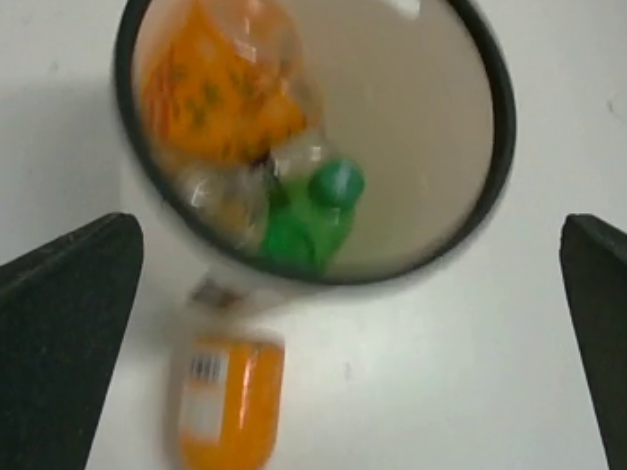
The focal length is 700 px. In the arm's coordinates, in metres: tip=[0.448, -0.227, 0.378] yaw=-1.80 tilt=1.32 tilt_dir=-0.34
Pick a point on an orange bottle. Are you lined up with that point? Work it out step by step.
Orange bottle: at (230, 397)
Going straight down, the gripper lands at: (153, 385)
Gap right in the image ≈ 0.040 m
Gap up in the image ≈ -0.011 m
Image right, in the arm's axes = (cos(yaw), sin(yaw)) = (cos(-1.80), sin(-1.80)) = (-0.227, -0.974)
Image up, in the arm's axes = (-sin(yaw), cos(yaw)) = (0.974, -0.227)
Move = gap right · image right + gap up · image up = 0.040 · (-0.227, -0.974) + (-0.011) · (0.974, -0.227) = (-0.020, -0.036) m
Goal = tip + move = (0.448, -0.227) + (-0.020, -0.036) = (0.428, -0.263) m
Length of the move = √((-0.020)² + (-0.036)²) = 0.041 m
Lined up (within 0.02 m)? 0.041 ≥ 0.02, so no
